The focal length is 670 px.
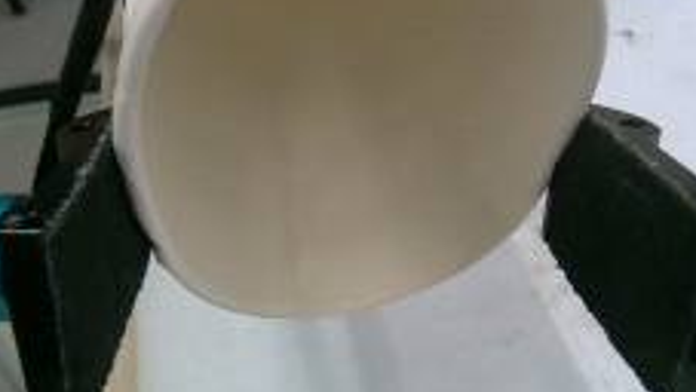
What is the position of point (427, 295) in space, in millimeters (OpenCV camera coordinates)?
(27, 35, 236)

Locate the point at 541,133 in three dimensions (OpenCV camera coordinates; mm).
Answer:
(28, -9, 101)

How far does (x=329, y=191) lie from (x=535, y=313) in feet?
0.473

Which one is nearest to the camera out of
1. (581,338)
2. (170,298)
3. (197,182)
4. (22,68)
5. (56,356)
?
(56,356)

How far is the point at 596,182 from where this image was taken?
97 mm

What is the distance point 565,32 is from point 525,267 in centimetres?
16.3

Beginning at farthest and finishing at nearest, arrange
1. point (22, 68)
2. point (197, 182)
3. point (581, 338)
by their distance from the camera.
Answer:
point (22, 68) → point (581, 338) → point (197, 182)

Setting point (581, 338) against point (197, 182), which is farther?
point (581, 338)

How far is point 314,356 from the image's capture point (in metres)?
0.221

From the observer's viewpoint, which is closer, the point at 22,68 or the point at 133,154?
the point at 133,154

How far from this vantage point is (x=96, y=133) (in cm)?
9.0

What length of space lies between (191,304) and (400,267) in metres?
0.146

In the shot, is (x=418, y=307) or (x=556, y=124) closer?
(x=556, y=124)

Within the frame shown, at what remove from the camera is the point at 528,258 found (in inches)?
9.69

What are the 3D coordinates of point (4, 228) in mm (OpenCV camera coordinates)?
(-37, 3, 69)

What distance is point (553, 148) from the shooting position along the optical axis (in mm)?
102

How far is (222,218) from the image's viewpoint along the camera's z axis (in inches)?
3.84

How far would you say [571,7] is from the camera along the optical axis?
0.088 metres

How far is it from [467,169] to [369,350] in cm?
12.8

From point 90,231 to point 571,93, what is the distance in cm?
6.8

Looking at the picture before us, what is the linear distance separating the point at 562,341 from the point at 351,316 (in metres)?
0.069

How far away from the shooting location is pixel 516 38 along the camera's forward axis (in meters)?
0.094

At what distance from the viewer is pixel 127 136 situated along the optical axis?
82 mm
